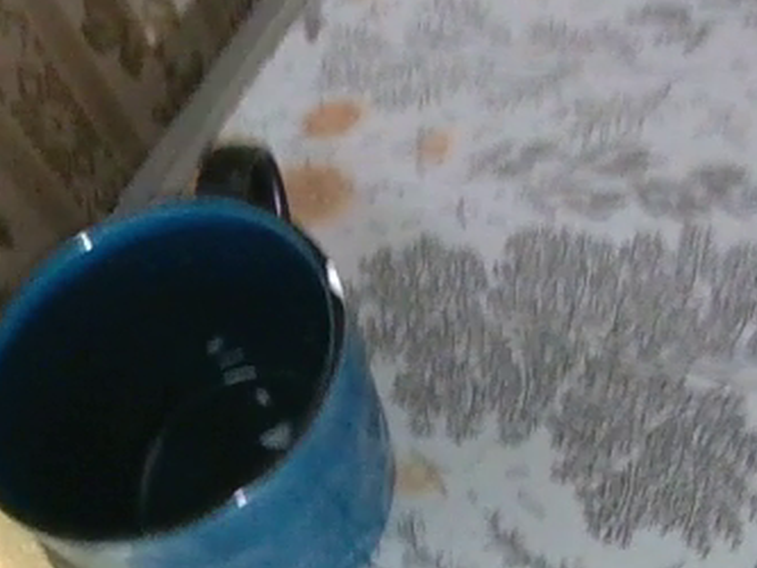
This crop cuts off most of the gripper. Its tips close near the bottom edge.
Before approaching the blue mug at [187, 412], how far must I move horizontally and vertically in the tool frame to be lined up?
Left 0.057 m; down 0.095 m.
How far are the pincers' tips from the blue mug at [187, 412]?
0.190 m.
